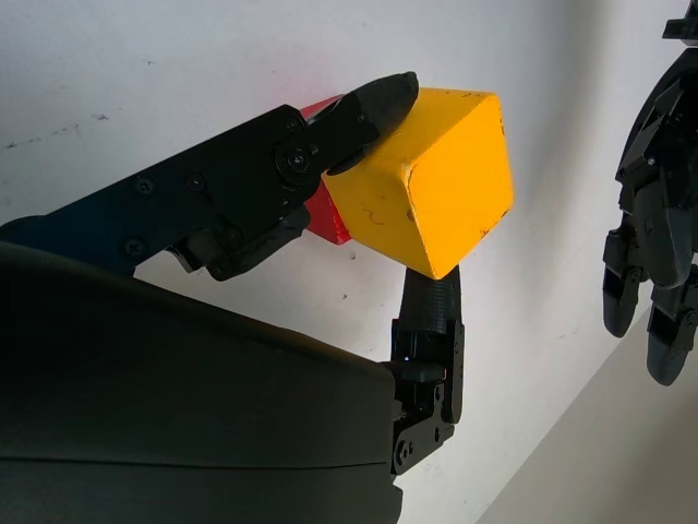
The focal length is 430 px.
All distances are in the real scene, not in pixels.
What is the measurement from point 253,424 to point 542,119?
0.339 meters

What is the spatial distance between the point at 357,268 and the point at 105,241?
0.207 m

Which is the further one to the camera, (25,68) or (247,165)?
(25,68)

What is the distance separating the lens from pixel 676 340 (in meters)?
0.245

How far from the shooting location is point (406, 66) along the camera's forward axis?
0.761 feet

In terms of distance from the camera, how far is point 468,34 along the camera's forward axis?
25.2 centimetres

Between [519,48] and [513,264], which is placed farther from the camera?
[513,264]

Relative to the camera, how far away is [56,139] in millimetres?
147

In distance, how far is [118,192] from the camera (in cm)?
6.9

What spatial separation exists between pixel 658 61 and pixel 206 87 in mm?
451

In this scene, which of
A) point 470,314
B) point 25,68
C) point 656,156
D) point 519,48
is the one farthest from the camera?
point 470,314

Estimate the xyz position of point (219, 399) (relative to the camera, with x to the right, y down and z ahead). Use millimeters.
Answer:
(-20, 20, 63)

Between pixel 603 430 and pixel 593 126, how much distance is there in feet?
1.680

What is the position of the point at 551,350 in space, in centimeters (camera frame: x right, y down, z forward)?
(24.5, 11.1, 54.2)

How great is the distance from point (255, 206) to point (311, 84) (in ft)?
0.450

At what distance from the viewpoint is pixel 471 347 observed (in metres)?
0.405

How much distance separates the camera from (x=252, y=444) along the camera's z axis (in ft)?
0.219

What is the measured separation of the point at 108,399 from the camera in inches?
2.05

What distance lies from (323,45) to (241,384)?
0.584 feet

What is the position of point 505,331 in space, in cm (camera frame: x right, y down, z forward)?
(15.0, 6.9, 43.6)

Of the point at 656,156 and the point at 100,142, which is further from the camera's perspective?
the point at 656,156

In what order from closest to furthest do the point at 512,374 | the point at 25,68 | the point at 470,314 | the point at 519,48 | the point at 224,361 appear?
1. the point at 224,361
2. the point at 25,68
3. the point at 519,48
4. the point at 470,314
5. the point at 512,374

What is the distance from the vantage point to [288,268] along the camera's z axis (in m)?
0.236
